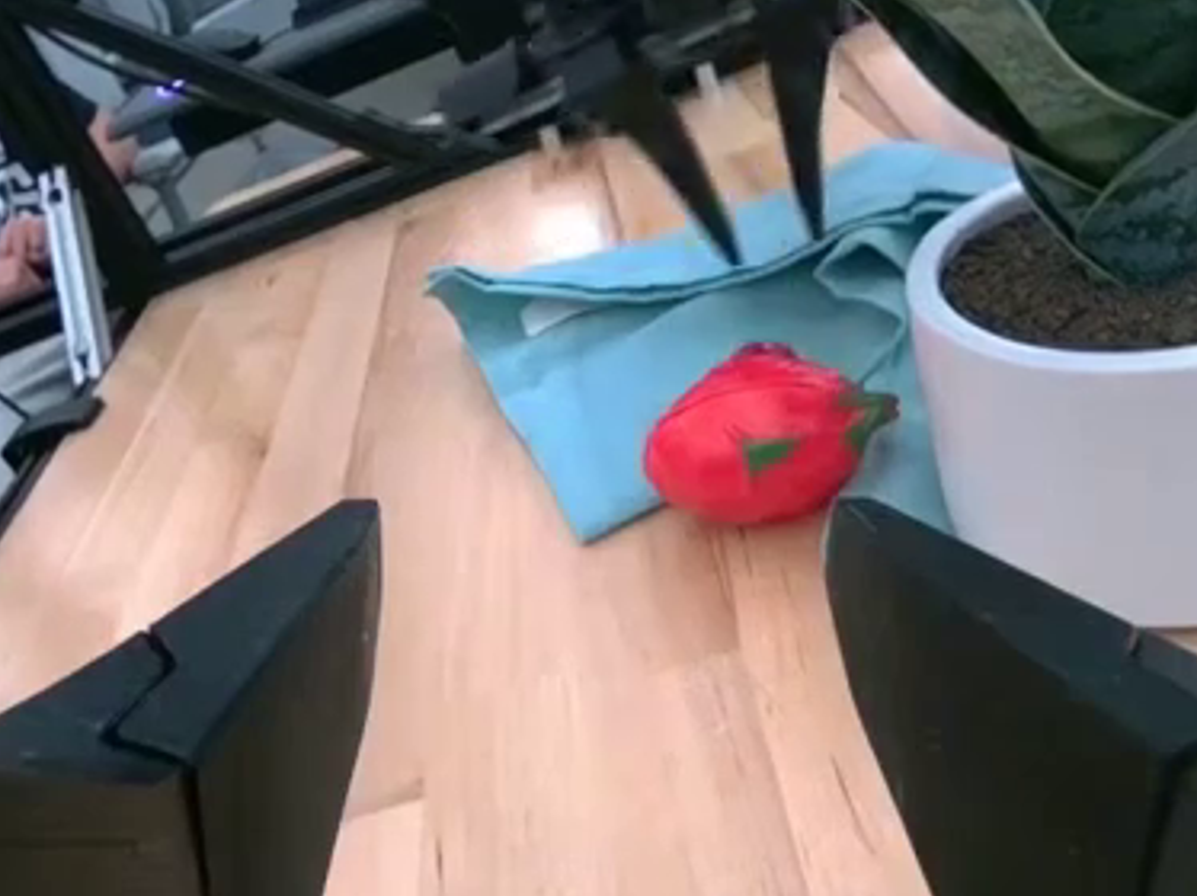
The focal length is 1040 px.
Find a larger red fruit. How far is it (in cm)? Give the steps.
Pixel: (756, 446)
Edges: (704, 517), (814, 367)
Size in the image = √((814 − 704)² + (517 − 367)²) = 186 px
Real size ≈ 5.4 cm
Depth = focal length × real size ÷ size in the image = 1040 × 5.4 ÷ 186 = 30.2 cm
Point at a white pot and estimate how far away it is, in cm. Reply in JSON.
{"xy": [1160, 472], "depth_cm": 21.2}
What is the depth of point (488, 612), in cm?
33.4
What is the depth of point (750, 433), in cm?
29.5
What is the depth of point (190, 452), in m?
0.525
